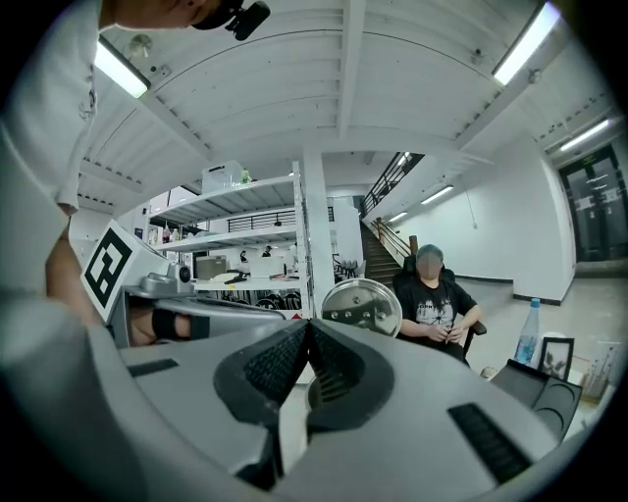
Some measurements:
Q1. Does the camera see the spot at (188, 279) from a shorter distance than the lid located at (360, 308)? Format: JSON
A1. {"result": true}

Q2. The spot at (325, 278) vs the spot at (388, 298), which is nearer the lens? Format: JSON
A2. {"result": "spot at (388, 298)"}

Q3. The spot at (293, 265) or the spot at (426, 341), farther from camera? Format: JSON
A3. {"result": "spot at (293, 265)"}

Q4. What's farther from the viewpoint: the spot at (180, 316) or the spot at (319, 290)? Format: JSON
A4. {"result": "spot at (319, 290)"}

Q5. Checking: how far is the lid located at (360, 308) from the spot at (388, 298) (centimeters)? Roughly is fine. Format: JSON
A5. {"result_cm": 4}

